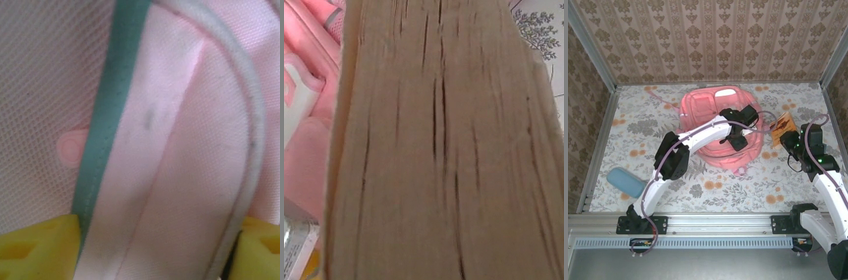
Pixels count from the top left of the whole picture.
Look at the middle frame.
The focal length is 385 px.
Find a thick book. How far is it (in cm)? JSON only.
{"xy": [444, 137], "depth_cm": 7.3}
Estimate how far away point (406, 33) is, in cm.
8.4
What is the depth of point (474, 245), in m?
0.065
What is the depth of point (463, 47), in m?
0.082
